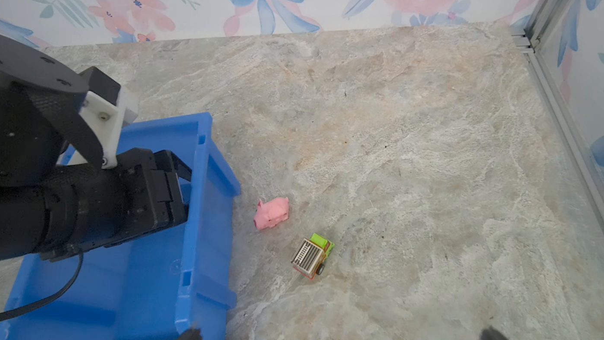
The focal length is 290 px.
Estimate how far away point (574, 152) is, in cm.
43.1
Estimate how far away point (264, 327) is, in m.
0.322
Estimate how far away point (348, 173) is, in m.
0.410
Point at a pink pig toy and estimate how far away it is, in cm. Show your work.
Position in the image: (272, 212)
Edges: (255, 215), (288, 211)
Size in pixels = √((288 - 255)² + (215 - 211)²) = 33 px
True size ≈ 4.0 cm
Distance = focal length × true size / size in pixels = 290 × 4.0 / 33 = 35.2 cm
